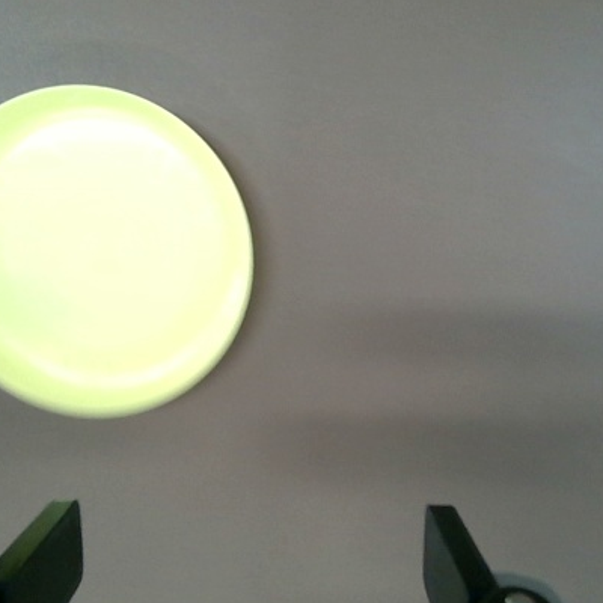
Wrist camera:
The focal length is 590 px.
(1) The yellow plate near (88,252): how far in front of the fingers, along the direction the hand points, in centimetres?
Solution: 18.7 centimetres.
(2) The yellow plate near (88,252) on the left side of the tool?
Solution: Yes.
